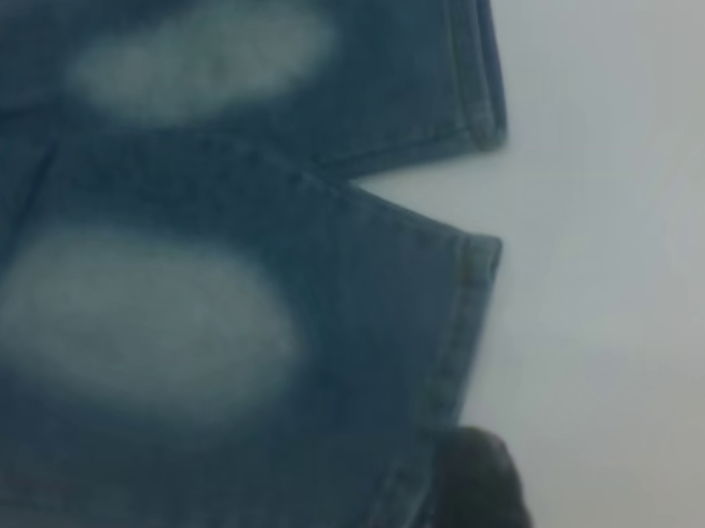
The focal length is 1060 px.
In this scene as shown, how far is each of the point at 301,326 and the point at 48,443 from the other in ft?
0.420

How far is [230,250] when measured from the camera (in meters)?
0.536

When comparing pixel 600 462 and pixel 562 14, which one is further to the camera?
pixel 562 14

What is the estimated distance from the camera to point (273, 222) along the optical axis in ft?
1.786

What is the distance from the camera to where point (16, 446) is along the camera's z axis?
19.02 inches

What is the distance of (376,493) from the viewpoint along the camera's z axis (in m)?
0.453

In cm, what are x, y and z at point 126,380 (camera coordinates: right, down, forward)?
(-10.6, 5.5, 49.8)

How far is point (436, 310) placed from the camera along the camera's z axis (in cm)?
50.9

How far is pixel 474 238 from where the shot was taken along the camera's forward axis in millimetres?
531

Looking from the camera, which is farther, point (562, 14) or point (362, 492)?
point (562, 14)

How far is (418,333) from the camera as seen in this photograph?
50.2cm

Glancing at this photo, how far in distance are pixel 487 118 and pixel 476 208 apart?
5.9 cm

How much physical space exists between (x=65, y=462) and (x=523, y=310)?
8.73 inches

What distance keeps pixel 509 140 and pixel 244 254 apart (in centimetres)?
15.6

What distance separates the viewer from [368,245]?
1.753 feet

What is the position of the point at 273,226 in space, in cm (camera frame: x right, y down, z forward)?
(-4.0, -1.9, 54.3)

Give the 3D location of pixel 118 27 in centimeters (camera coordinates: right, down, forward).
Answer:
(-14.6, -14.8, 65.1)

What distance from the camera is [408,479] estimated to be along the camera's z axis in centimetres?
45.6

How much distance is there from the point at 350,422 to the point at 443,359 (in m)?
0.053

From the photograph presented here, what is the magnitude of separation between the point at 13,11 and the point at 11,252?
0.196 meters
